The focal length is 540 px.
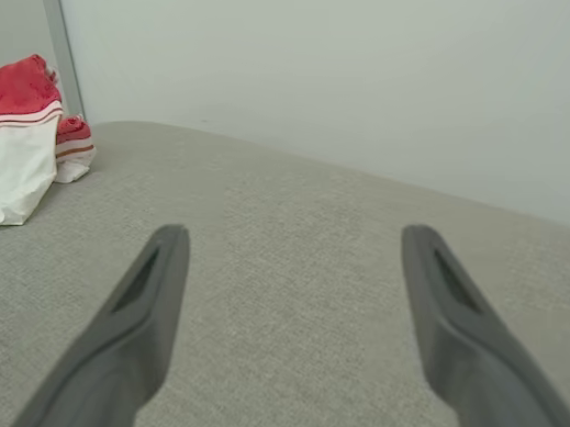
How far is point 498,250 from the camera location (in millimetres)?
364

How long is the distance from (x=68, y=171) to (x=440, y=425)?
383 mm

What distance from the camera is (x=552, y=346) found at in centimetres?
27.6

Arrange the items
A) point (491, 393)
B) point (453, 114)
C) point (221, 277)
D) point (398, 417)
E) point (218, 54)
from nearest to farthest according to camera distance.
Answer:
point (491, 393)
point (398, 417)
point (221, 277)
point (453, 114)
point (218, 54)

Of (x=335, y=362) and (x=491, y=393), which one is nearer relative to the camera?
(x=491, y=393)

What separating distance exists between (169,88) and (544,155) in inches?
22.55

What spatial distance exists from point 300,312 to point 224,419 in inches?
3.16

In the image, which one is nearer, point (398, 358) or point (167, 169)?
point (398, 358)

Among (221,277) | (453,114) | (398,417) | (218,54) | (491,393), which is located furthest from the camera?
(218,54)

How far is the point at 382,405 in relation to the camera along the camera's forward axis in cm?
24.5

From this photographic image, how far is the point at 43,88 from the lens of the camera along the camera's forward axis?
0.484m

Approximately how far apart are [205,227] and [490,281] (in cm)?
19.8

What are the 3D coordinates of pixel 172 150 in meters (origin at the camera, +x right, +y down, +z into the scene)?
(-0.115, -0.064, 0.552)

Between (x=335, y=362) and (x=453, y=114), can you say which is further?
(x=453, y=114)

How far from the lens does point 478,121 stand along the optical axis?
571 mm

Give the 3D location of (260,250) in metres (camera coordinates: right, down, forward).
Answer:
(-0.016, 0.025, 0.363)

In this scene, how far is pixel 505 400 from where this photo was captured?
7.1cm

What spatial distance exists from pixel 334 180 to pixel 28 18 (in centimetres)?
72.0

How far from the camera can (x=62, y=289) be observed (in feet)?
1.093

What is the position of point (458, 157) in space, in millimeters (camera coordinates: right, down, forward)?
(196, -63, 602)

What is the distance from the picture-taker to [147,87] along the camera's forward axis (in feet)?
2.955

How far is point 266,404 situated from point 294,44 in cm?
52.8

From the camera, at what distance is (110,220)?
0.411 meters
